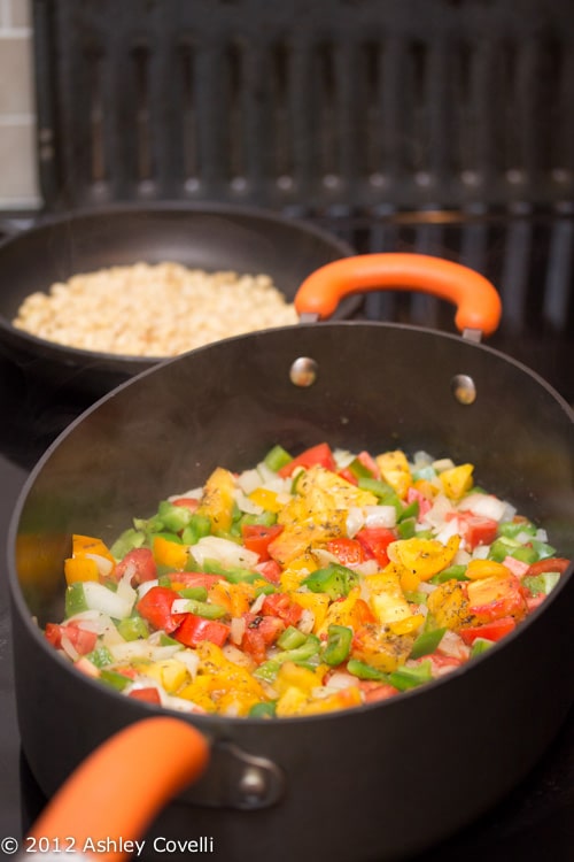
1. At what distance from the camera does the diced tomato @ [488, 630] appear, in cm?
75.7 cm from the camera.
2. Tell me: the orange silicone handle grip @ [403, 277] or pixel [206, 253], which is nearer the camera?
The orange silicone handle grip @ [403, 277].
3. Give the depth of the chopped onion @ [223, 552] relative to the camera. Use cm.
It's 83.0 cm away.
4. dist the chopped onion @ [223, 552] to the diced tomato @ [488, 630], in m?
Around 0.144 m, point to point.
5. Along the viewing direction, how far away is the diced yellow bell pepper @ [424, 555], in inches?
I'd say 31.6 in.
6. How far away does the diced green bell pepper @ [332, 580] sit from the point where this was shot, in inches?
Estimated at 30.9 in.
